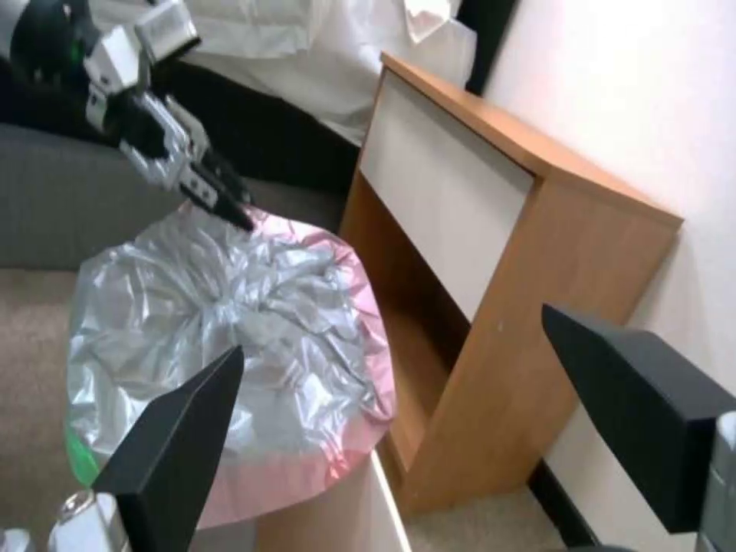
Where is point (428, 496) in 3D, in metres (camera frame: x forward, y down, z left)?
(0.590, 0.256, -0.095)

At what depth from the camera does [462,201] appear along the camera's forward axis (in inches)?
18.68

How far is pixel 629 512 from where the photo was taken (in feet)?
1.92

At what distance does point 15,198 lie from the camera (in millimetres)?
611

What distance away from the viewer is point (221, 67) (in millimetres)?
610

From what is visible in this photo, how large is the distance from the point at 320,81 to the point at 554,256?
47.2cm

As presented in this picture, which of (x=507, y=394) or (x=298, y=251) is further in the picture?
(x=507, y=394)

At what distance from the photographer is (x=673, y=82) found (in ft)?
1.84

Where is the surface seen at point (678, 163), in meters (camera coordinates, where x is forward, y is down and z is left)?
(0.552, -0.133, -0.463)

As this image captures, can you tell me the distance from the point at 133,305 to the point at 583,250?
1.590ft

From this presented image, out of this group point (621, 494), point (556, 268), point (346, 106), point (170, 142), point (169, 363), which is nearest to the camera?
point (169, 363)

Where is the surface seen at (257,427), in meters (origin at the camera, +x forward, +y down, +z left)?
(0.247, 0.073, 0.074)

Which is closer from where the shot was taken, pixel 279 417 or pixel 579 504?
pixel 279 417

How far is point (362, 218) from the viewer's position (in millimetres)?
771

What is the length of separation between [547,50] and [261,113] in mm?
579

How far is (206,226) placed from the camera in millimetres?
353

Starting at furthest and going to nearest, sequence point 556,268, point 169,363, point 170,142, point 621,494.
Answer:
point 621,494
point 556,268
point 170,142
point 169,363

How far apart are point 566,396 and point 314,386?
1.664 ft

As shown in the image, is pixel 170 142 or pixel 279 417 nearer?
pixel 279 417

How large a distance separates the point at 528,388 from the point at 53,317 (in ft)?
2.53

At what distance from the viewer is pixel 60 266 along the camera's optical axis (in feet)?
2.23

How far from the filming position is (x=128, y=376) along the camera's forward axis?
0.774 ft

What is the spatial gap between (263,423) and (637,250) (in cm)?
53.4
